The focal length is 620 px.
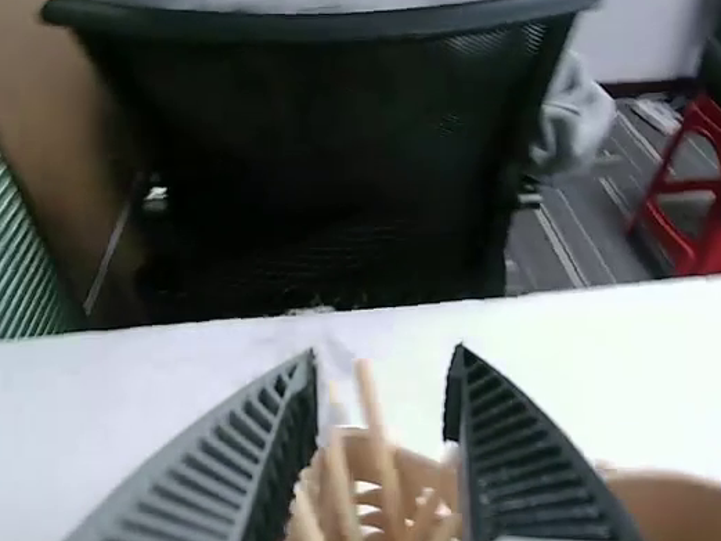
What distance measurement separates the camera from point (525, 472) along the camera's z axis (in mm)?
94

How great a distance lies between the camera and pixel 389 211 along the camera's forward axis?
0.710 m

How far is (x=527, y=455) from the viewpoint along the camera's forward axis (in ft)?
0.320

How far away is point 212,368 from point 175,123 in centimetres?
30.5

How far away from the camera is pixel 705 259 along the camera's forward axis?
4.738 ft

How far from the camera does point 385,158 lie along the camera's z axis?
0.650 metres

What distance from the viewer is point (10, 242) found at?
89.7 centimetres

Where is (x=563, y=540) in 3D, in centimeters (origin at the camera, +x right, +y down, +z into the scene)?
(2.6, 3.5, 8.2)

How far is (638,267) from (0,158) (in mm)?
1375

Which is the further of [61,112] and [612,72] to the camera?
[612,72]

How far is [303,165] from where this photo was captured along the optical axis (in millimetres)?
657

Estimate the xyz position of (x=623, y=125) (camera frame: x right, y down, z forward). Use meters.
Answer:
(0.850, -0.470, 2.023)

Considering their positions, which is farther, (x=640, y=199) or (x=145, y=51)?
(x=640, y=199)

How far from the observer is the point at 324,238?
0.743 meters

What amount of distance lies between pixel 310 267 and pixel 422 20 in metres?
0.344

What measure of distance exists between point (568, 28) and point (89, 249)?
85.9cm

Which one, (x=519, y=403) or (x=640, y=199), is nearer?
(x=519, y=403)

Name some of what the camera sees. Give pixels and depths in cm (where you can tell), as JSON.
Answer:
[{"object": "chopsticks", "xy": [382, 454]}, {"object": "white table", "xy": [684, 346], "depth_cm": 41.3}, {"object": "black mesh desk chair", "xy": [325, 151]}]
